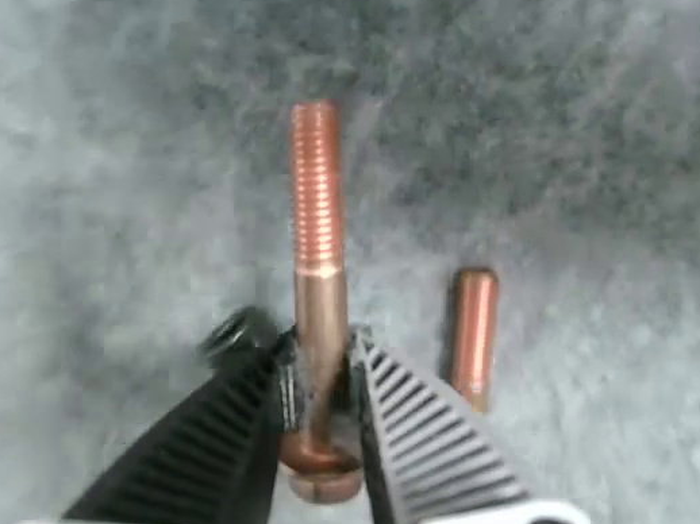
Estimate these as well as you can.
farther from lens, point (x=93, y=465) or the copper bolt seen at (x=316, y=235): Point (x=93, y=465).
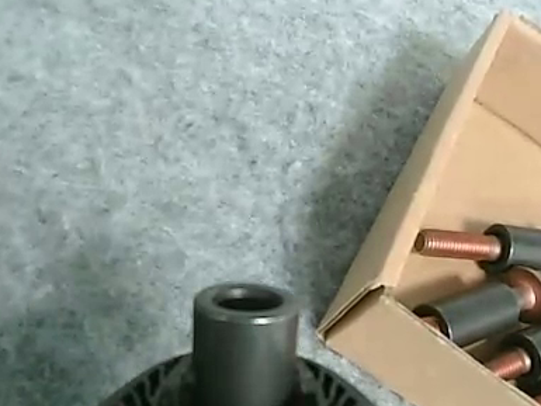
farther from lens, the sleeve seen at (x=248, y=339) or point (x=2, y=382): Point (x=2, y=382).
